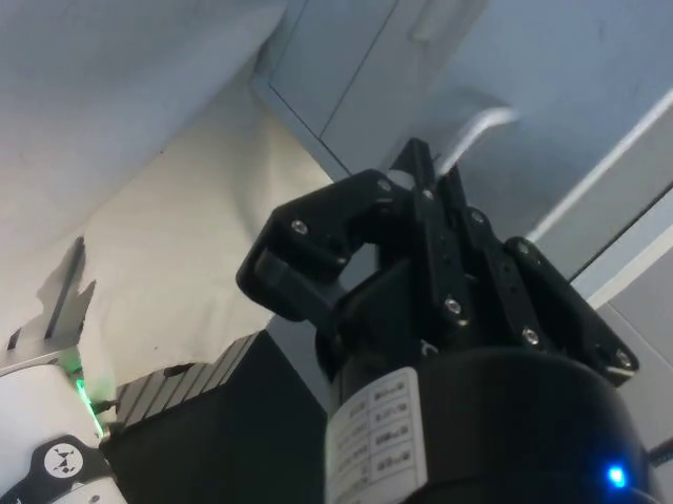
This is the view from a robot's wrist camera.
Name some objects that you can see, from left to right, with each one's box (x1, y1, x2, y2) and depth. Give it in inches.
beige cloth: [80, 72, 329, 397], 28.6 in
gray metal cabinet: [270, 0, 396, 136], 20.6 in
gray metal cabinet: [322, 0, 487, 172], 18.6 in

